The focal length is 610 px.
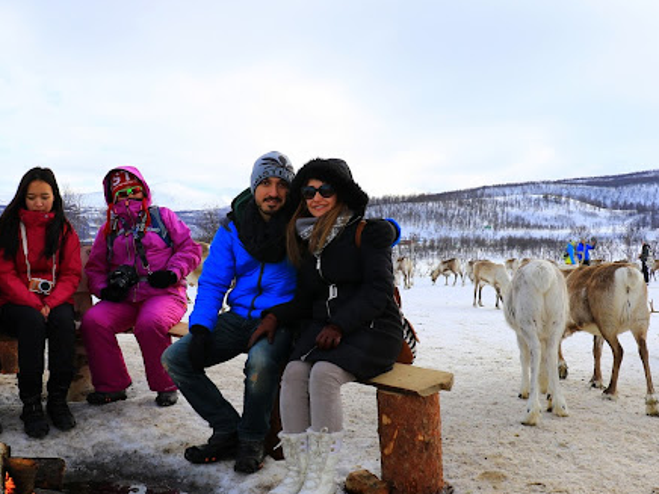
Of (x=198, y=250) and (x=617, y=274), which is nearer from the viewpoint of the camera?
(x=198, y=250)

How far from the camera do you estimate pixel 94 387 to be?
4.59 m

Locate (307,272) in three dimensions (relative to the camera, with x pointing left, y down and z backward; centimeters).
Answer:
(12, 14, -340)

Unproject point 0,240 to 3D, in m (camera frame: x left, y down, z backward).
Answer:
(2.22, -0.04, -4.02)

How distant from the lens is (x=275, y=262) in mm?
3548

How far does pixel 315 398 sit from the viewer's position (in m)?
2.98

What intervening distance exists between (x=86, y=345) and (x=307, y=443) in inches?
85.1

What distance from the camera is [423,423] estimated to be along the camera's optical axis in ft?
9.78

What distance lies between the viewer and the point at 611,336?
18.4 feet

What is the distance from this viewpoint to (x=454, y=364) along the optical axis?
23.5ft

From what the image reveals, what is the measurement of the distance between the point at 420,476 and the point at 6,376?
4.06 metres

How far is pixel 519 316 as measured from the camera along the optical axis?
5091mm

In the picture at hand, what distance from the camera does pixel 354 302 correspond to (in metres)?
3.12

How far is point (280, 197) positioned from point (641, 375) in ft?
16.8

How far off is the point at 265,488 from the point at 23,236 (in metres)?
2.39

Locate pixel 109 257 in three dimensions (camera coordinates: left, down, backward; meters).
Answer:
(1.66, 0.08, -4.52)

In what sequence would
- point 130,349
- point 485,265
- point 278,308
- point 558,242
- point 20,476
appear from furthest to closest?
point 558,242 → point 485,265 → point 130,349 → point 278,308 → point 20,476

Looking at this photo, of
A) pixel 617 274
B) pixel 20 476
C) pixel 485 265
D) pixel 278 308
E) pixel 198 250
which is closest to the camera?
pixel 20 476

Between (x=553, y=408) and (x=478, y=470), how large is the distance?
1684 millimetres

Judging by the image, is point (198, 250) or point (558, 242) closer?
point (198, 250)

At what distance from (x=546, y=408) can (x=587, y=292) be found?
54.9 inches

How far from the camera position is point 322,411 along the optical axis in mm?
2966

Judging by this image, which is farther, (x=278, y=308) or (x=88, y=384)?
(x=88, y=384)
